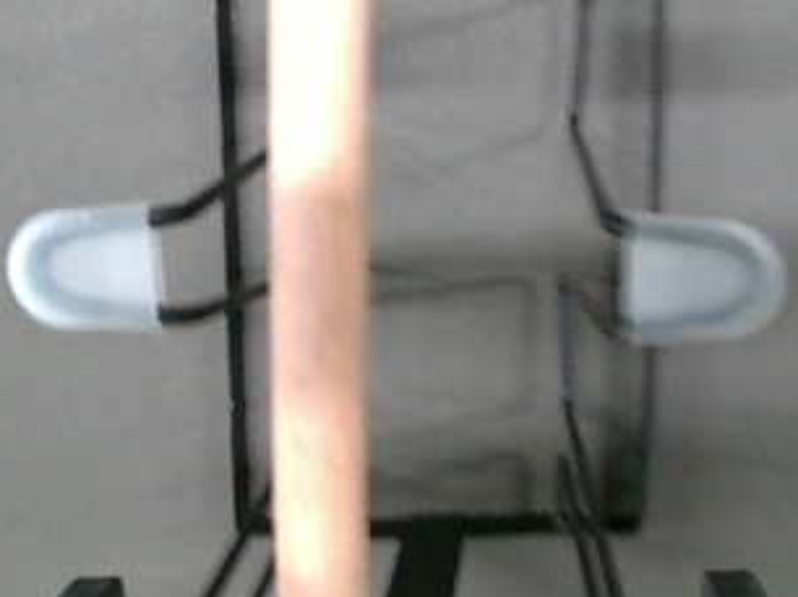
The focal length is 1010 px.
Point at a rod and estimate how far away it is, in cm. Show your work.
Pixel: (327, 147)
Opposite edges: (269, 250), (366, 250)
Size in pixels = 366 − 269 = 97 px
True size ≈ 1.3 cm
Depth = focal length × true size ÷ size in pixels = 1010 × 1.3 ÷ 97 = 13.5 cm
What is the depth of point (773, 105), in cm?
30.1
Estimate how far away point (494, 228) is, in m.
0.31
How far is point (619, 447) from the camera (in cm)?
32.0
